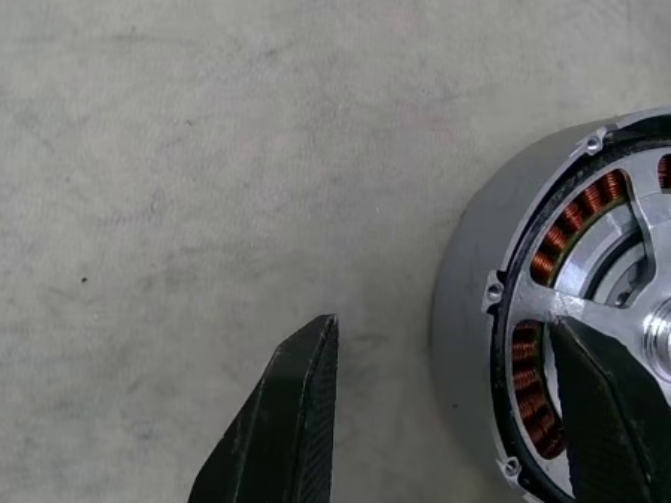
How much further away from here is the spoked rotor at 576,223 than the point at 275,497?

Something like 4.9 cm.

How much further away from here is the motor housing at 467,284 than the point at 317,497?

Something like 3.7 cm.

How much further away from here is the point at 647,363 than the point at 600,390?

Something like 3.5 cm.

